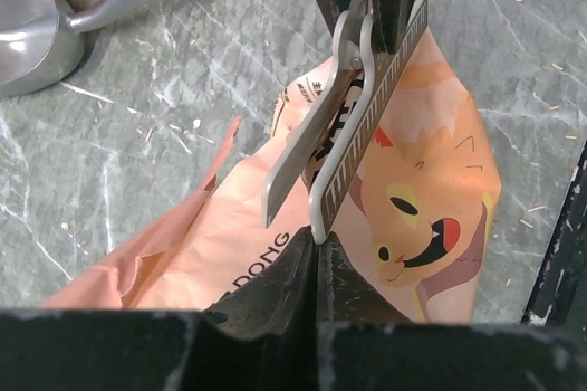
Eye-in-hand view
The TCP must translate sideways to align with the grey metal scoop, by 0.252 metres to the left.
Moving straight along its axis, the tool tip reaches the level of the grey metal scoop after 0.245 metres.
